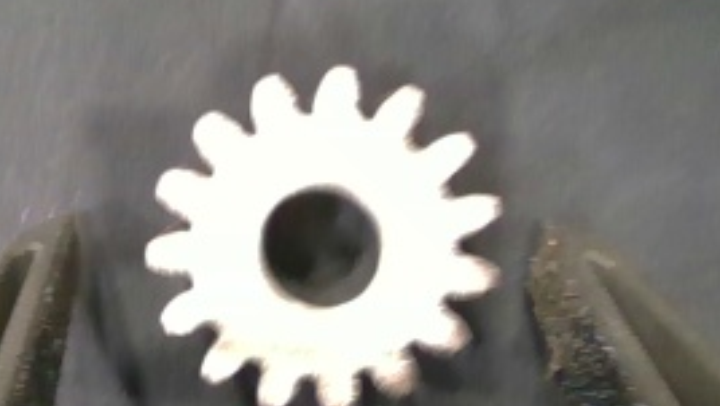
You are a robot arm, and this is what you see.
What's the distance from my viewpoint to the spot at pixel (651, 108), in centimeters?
13.7 centimeters.

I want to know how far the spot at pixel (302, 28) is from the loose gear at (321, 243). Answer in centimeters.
Around 3.2 centimeters, point to point.

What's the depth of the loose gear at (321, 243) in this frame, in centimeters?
The depth is 13.1 centimeters.

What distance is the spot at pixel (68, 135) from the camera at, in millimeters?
Looks like 128 millimeters.

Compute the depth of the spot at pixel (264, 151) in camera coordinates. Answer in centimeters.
It's 10.8 centimeters away.

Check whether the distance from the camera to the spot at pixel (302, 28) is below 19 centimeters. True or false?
True

